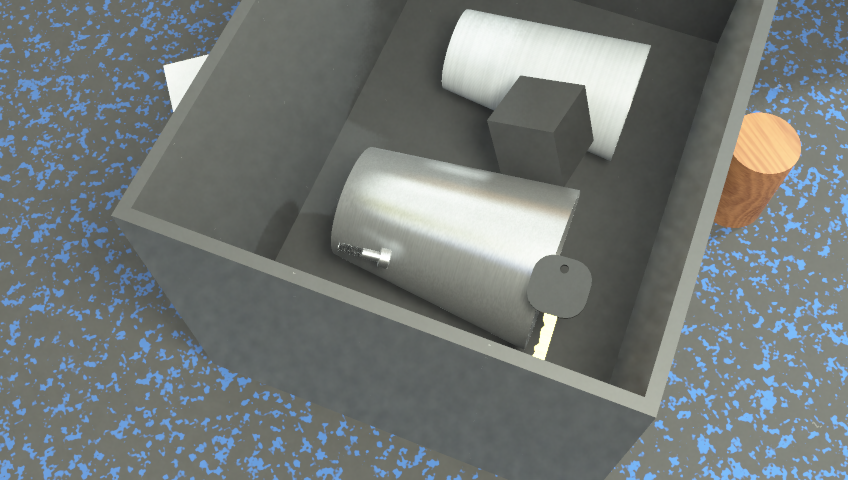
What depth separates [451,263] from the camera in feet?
1.406

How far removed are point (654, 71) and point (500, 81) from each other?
0.115 metres

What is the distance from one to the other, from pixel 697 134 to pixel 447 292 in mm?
154

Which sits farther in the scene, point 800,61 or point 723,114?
point 800,61

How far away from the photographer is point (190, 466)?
1.507ft

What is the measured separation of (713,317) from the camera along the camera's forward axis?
1.609 feet

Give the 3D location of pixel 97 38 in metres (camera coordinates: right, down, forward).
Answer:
(-0.203, -0.125, 0.574)

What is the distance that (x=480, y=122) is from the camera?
1.776ft

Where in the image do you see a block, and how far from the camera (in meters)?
[541,130], 0.434 meters

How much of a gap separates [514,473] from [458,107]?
0.719 ft

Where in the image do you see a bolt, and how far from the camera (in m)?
[368,254], 0.433 m

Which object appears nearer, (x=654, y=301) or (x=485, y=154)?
(x=654, y=301)

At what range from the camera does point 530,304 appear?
419 millimetres

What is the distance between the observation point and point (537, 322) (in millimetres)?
487

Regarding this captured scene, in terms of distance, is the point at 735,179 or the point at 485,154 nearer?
the point at 735,179

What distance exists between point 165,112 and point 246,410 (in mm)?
192

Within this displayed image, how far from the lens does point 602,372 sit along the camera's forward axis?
18.70 inches

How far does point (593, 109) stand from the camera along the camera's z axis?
0.482 meters

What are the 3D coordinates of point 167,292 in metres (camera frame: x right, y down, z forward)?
(-0.109, 0.022, 0.392)
